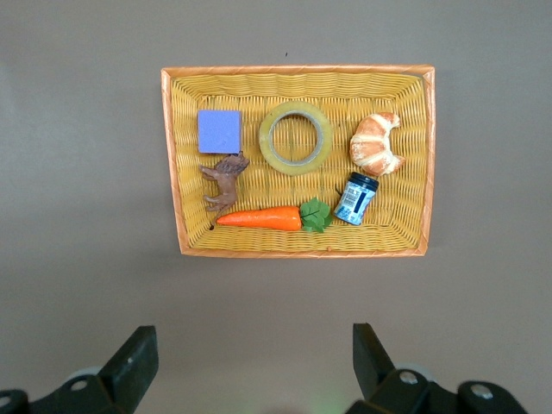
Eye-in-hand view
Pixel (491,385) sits 9.6 cm from the camera.
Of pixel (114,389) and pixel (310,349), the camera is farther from pixel (310,349).
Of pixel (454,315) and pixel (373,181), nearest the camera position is pixel (373,181).
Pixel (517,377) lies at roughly 63.3 cm from the camera.
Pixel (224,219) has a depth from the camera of 55.9 cm.
